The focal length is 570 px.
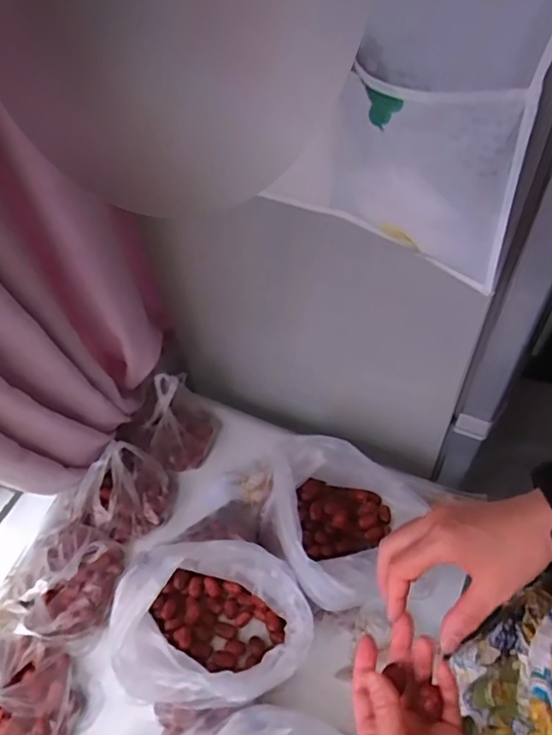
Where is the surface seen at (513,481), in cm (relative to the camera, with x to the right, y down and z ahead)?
(62.6, 30.2, 149.1)

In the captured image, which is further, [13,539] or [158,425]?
[13,539]

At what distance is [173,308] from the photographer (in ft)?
3.15

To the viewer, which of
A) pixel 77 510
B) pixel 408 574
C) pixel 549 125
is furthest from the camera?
pixel 77 510

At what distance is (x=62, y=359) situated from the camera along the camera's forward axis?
0.67 m

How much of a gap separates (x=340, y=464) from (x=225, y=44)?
53.1cm

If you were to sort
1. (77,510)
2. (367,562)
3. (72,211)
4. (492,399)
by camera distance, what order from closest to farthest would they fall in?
(72,211) → (367,562) → (77,510) → (492,399)

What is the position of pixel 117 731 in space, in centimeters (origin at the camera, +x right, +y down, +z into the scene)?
(-20.2, 46.3, 72.2)

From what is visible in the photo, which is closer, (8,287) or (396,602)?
(396,602)

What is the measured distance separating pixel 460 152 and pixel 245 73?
21.3cm

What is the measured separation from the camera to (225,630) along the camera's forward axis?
773 mm

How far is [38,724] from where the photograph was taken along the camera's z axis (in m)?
0.69

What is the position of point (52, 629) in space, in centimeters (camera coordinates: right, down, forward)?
(-30.0, 35.3, 76.7)

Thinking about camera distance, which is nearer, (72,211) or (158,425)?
(72,211)

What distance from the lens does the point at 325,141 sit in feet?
1.81

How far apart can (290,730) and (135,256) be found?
2.236 feet

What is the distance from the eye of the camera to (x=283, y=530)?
29.27 inches

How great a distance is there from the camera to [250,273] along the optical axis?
849 mm

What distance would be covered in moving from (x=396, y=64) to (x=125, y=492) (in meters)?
0.65

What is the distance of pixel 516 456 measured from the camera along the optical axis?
1460 mm

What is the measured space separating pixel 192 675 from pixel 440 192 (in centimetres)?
57.7

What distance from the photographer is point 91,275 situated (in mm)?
689

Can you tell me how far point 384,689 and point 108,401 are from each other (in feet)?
1.79
